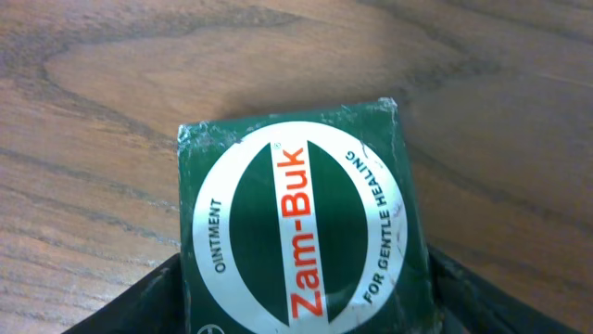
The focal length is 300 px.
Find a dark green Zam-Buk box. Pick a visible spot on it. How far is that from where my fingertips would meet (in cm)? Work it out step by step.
Where the fingertips would meet: at (293, 276), depth ≈ 9.5 cm
Dark green Zam-Buk box: at (306, 254), depth ≈ 7.5 cm
Ahead = object depth − fingertip depth = 7.5 − 9.5 = -2.0 cm
Right of the fingertips ≈ 0.3 cm
Down from the fingertips ≈ -1.3 cm
Straight-line distance = √(ahead² + right² + down²) = √((-2.0)² + 0.3² + (-1.3)²) = 2.4 cm
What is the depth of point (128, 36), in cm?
11.6
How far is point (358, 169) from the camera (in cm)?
7.9
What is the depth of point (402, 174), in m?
0.079
